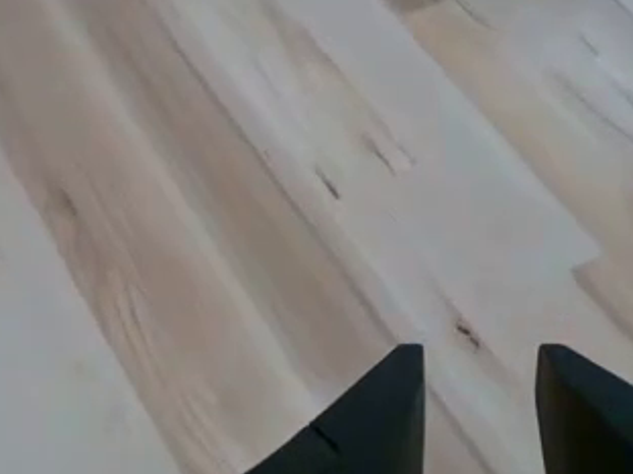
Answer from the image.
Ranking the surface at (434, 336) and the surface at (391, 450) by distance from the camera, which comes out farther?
the surface at (434, 336)
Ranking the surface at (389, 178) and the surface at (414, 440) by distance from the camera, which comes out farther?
the surface at (389, 178)
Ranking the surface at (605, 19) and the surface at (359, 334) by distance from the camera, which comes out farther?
the surface at (605, 19)
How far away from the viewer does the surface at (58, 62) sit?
about 27.5 cm
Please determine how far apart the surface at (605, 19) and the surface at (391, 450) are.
about 33.6 cm
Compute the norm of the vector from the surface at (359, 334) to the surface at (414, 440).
about 14.0 cm
